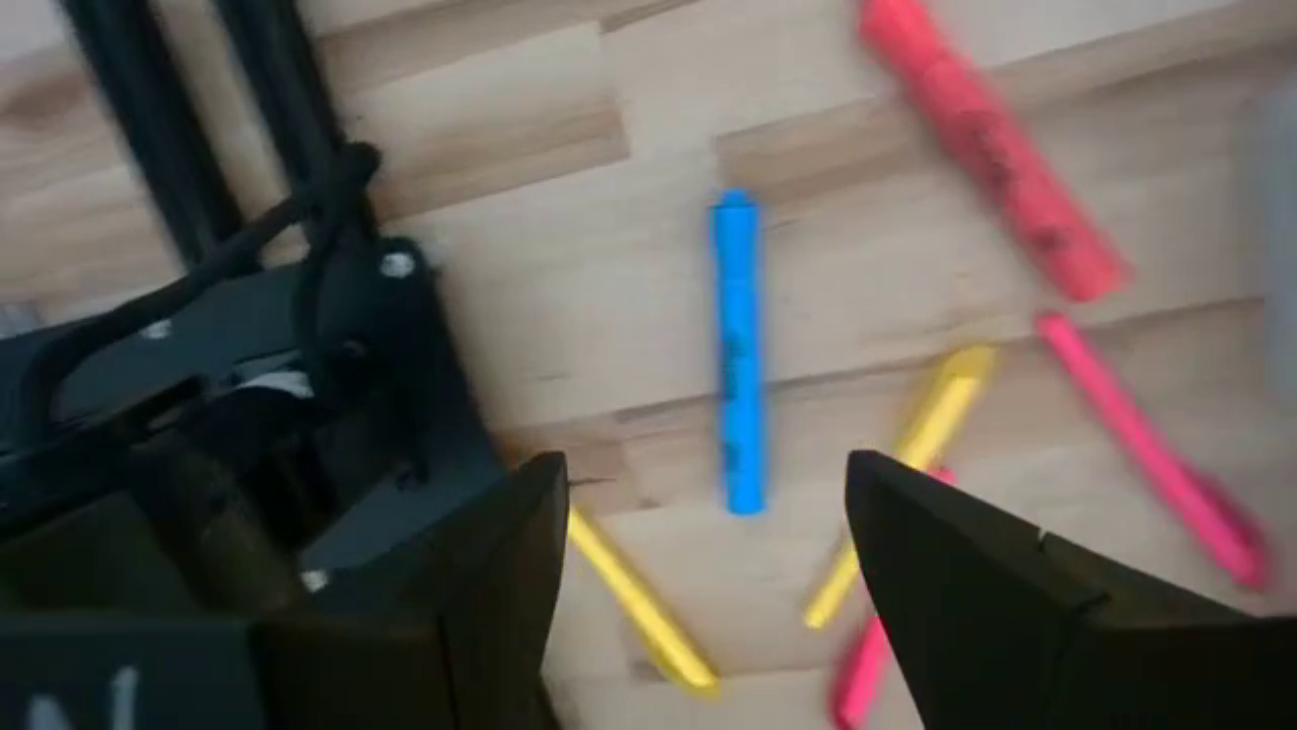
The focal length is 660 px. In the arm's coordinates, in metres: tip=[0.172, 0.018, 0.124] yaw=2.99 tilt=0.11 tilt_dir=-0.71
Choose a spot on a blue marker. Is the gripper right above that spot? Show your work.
Blue marker: at (736, 220)
Going straight down, the gripper lands at: (717, 319)
Gap right in the image ≈ 0.006 m
Gap up in the image ≈ 0.035 m
Image right, in the arm's axes = (cos(yaw), sin(yaw)) = (cos(2.99), sin(2.99)) = (-0.989, 0.151)
Image up, in the arm's axes = (-sin(yaw), cos(yaw)) = (-0.151, -0.989)
Move = gap right × image right + gap up × image up = 0.006 × (-0.989, 0.151) + 0.035 × (-0.151, -0.989) = (-0.011, -0.034) m
Target = tip + move = (0.172, 0.018) + (-0.011, -0.034) = (0.161, -0.016) m
Length of the move = √((-0.011)² + (-0.034)²) = 0.036 m
Lined up (within 0.02 m)? 0.036 ≥ 0.02, so no
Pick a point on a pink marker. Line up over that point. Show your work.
Pink marker: at (1223, 528)
Going straight down, the gripper lands at: (717, 319)
Gap right in the image ≈ 0.187 m
Gap up in the image ≈ -0.076 m
Image right, in the arm's axes = (cos(yaw), sin(yaw)) = (cos(2.99), sin(2.99)) = (-0.989, 0.151)
Image up, in the arm's axes = (-sin(yaw), cos(yaw)) = (-0.151, -0.989)
Move = gap right × image right + gap up × image up = 0.187 × (-0.989, 0.151) + (-0.076) × (-0.151, -0.989) = (-0.173, 0.103) m
Target = tip + move = (0.172, 0.018) + (-0.173, 0.103) = (-0.001, 0.121) m
Length of the move = √((-0.173)² + 0.103²) = 0.201 m
Lined up before moving (within 0.02 m)? 0.201 ≥ 0.02, so no
